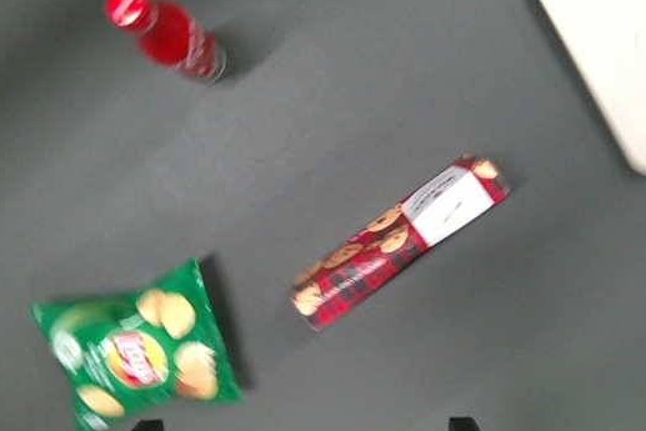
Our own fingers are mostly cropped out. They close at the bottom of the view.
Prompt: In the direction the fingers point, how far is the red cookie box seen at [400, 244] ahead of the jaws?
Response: About 36.8 centimeters.

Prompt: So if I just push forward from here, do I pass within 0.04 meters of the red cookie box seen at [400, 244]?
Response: Nope.

